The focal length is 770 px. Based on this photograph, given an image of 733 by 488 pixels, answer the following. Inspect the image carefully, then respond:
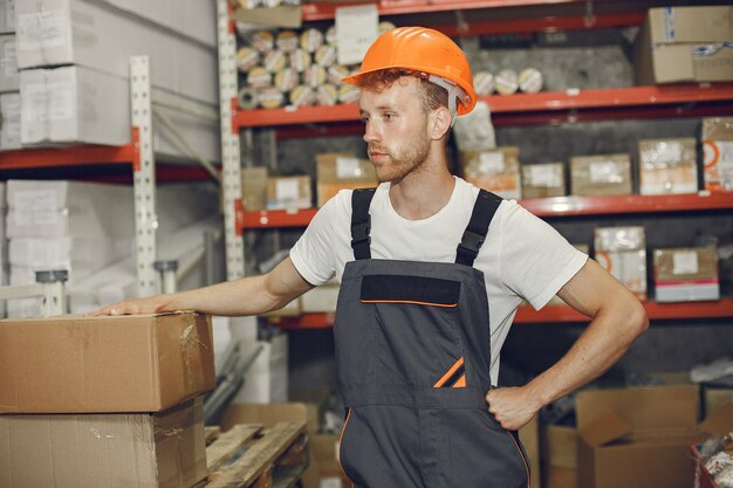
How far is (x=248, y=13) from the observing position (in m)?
3.92

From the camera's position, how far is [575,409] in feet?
12.6

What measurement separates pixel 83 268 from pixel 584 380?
98.4 inches

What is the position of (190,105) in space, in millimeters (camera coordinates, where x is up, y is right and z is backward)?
(731, -932, -4098)

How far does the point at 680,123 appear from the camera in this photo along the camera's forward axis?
14.8 feet

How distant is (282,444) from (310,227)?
925mm

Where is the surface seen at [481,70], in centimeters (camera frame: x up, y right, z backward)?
(103, 69, -462)

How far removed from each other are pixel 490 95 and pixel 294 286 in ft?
6.60

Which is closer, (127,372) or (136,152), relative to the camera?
(127,372)

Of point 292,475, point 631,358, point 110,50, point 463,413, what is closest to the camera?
point 463,413

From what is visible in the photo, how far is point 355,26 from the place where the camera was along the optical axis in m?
3.85

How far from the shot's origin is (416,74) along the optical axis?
6.42ft

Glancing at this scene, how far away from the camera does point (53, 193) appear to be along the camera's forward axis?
3.49 m

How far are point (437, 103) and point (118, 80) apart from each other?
1.95m

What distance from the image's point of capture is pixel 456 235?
1.93 metres

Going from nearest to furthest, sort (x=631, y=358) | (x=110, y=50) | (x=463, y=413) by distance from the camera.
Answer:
(x=463, y=413) < (x=110, y=50) < (x=631, y=358)

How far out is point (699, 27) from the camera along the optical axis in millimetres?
3641

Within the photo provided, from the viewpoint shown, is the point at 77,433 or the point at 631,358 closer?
the point at 77,433

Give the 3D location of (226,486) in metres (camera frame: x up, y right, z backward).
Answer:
(-0.68, -0.39, -2.19)

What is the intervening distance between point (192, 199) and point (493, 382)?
317cm

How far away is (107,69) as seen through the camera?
11.0 ft

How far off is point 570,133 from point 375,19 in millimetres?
1465
